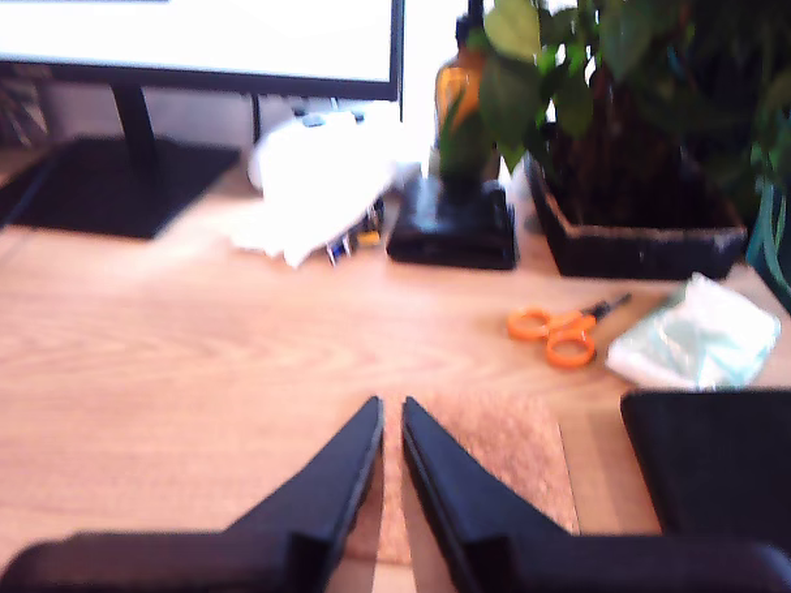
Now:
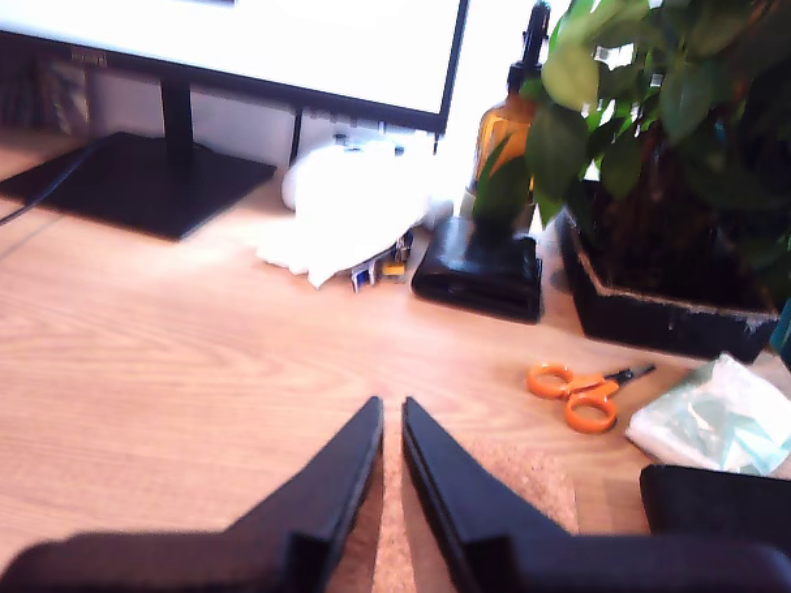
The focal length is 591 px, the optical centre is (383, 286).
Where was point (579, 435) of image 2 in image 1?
[560, 372]
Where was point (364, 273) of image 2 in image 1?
[339, 245]
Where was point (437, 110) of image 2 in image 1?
[386, 77]
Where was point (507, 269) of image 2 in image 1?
[479, 222]
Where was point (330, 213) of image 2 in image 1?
[297, 191]
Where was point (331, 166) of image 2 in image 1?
[293, 144]
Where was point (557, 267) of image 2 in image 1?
[529, 211]
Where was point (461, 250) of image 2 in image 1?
[432, 211]
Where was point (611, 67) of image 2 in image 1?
[552, 11]
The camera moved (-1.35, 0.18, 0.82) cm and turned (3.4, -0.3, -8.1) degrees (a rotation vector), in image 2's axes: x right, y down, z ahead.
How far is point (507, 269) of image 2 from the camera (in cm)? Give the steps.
In image 1: (479, 222)
Lens distortion: small
Without the rotation = (479, 222) rotated by (-3.4, 0.3, 8.1) degrees = (487, 271)
Disparity in x = 487 − 507 = -20 px
Pixels from centre = 487 − 383 = 104 px
Depth = (focal length × move right − pixels from centre × move ahead) / disparity = (591 × (-1.35) − 104 × 0.82) / (-20) = (-797.85 − 85.28) / (-20) = -883.13 / (-20) = 44.2 cm
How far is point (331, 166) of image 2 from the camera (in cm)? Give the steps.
In image 1: (293, 144)
Lens distortion: small
Without the rotation = (293, 144) rotated by (-3.4, 0.3, 8.1) degrees = (315, 170)
Disparity in x = 315 − 331 = -16 px
Pixels from centre = 315 − 383 = -68 px
Depth = (focal length × move right − pixels from centre × move ahead) / disparity = (591 × (-1.35) − (-68) × 0.82) / (-16) = (-797.85 − (-55.76)) / (-16) = -742.09 / (-16) = 46.4 cm
